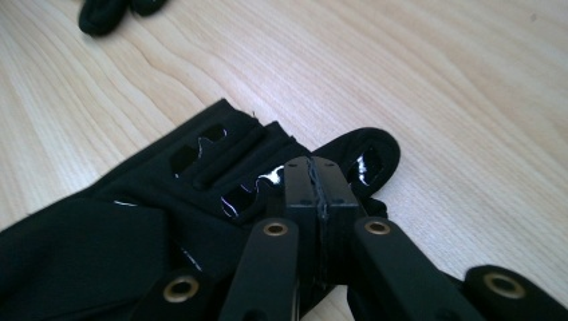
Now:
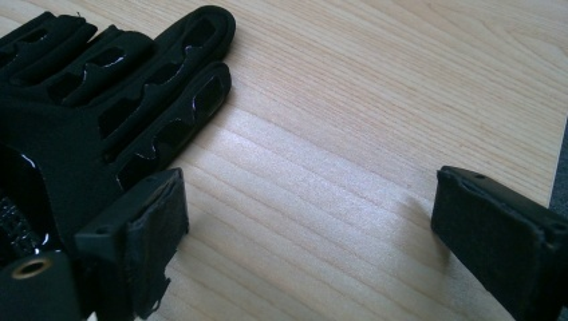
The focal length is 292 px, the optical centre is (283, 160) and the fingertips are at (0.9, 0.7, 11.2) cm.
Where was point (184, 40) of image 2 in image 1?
[349, 171]
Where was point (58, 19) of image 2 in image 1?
[234, 114]
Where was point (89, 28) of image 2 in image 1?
[260, 131]
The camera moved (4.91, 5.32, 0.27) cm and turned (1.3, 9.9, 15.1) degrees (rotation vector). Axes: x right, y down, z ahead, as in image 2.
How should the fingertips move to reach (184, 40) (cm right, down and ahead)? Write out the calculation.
Match in image 1: (349, 171)
Lens distortion: small
With the camera's turn undone = (349, 171) rotated by (-1.3, -9.9, -15.1) degrees = (299, 167)
Shift in y = 167 − 40 = 127 px
Pixels from centre = 167 − 160 = 7 px
Depth = (focal length × move down − pixels from centre × move ahead) / shift = (292 × 5.32 − 7 × 0.27) / 127 = (1553.44 − 1.89) / 127 = 1551.55 / 127 = 12.2 cm
Right of the camera = (x − centre x) × depth / focal length = (184 − 283) × 12.2 / 292 = -4.1 cm
Down from the camera = (y − centre y) × depth / focal length = (40 − 160) × 12.2 / 292 = -5.0 cm
Offset = (right, down, depth) − fingertips = (-4.1, -5.0, 12.2) − (0.9, 0.7, 11.2) = (-5.0, -5.7, 1.0) cm
If I closed now, would that point be between the fingertips? no
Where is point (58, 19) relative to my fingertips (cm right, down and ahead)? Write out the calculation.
Match in image 1: (234, 114)
Lens distortion: small
With the camera's turn undone = (234, 114) rotated by (-1.3, -9.9, -15.1) degrees = (171, 140)
Shift in y = 140 − 19 = 121 px
Pixels from centre = 140 − 160 = -20 px
Depth = (focal length × move down − pixels from centre × move ahead) / shift = (292 × 5.32 − (-20) × 0.27) / 121 = (1553.44 − (-5.4)) / 121 = 1558.84 / 121 = 12.9 cm
Right of the camera = (x − centre x) × depth / focal length = (58 − 283) × 12.9 / 292 = -9.9 cm
Down from the camera = (y − centre y) × depth / focal length = (19 − 160) × 12.9 / 292 = -6.2 cm
Offset = (right, down, depth) − fingertips = (-9.9, -6.2, 12.9) − (0.9, 0.7, 11.2) = (-10.8, -6.9, 1.7) cm
If I closed now, would that point be between the fingertips? no
